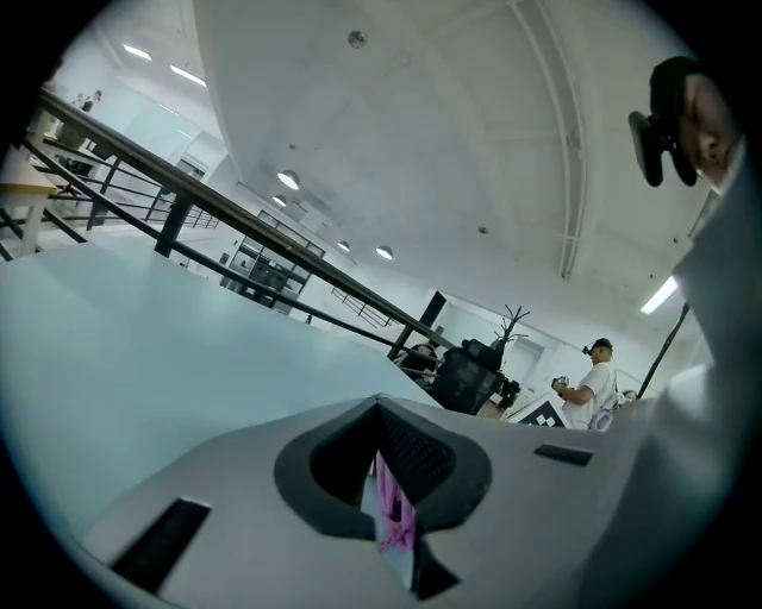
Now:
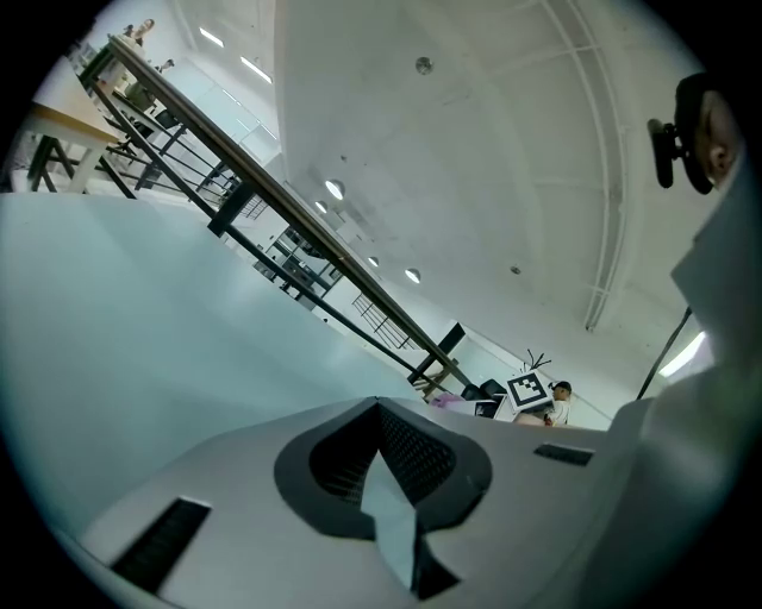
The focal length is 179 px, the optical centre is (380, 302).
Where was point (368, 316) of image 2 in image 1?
[347, 304]
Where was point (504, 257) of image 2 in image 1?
[470, 220]
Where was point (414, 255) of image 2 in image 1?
[383, 231]
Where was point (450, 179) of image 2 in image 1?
[404, 149]
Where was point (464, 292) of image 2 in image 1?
[438, 260]
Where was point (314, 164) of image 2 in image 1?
[264, 158]
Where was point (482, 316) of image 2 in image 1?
[460, 281]
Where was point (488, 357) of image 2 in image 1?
[471, 318]
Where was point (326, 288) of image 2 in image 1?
[302, 282]
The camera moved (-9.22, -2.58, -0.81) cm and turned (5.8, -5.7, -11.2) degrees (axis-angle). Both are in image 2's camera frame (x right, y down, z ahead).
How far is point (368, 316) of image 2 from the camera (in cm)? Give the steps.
Match in image 1: (347, 304)
Lens distortion: small
Without the rotation = (347, 304) rotated by (-5.8, 5.7, 11.2) degrees = (363, 317)
Disparity in x = 363 - 368 = -5 px, too small to triangulate
Depth by eye ≈ 669.6 cm
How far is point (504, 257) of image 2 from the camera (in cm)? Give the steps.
Match in image 1: (470, 220)
Lens distortion: too large to triangulate
Depth by eye ≈ 320.1 cm
